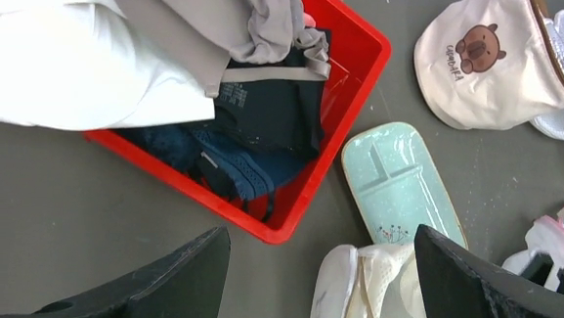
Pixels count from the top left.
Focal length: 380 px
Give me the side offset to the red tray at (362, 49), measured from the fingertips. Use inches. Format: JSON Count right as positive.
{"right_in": 2.0}
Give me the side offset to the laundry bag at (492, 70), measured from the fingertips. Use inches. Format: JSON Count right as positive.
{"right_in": 8.7}
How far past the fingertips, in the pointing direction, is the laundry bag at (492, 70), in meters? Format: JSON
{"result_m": 0.351}
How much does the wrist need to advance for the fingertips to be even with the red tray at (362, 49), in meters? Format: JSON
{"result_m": 0.360}
